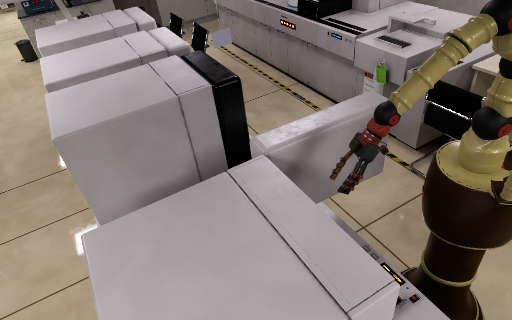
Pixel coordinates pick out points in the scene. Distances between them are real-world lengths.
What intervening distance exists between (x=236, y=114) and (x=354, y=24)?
2627 mm

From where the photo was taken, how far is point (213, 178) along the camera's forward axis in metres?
1.197

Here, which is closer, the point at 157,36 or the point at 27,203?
the point at 157,36

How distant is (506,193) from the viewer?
1222mm

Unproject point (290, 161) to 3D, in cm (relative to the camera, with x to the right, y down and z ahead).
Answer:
(13.4, 0.6, 136.7)

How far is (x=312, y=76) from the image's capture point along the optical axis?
4.436 meters

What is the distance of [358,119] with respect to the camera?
1.430 m

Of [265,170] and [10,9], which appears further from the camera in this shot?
[10,9]

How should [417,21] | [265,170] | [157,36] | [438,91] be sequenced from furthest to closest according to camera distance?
[417,21]
[438,91]
[157,36]
[265,170]

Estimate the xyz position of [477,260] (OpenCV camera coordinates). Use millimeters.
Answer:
(1017, 461, 1611)

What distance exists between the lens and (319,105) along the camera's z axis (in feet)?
14.040

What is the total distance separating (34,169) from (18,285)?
1.601 meters

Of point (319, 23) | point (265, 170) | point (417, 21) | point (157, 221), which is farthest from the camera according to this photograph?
point (319, 23)

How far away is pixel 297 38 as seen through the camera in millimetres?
4374

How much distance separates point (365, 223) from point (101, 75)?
2.139 metres

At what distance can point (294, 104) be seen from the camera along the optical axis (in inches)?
171.85

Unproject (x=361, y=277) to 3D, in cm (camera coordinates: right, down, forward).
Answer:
(25.4, 28.3, 84.5)

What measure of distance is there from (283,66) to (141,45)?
315.8cm

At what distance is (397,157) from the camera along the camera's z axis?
3357mm

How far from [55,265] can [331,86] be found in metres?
3.320

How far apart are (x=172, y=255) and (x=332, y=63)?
137.52 inches

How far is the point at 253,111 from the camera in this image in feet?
14.240

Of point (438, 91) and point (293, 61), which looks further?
point (293, 61)
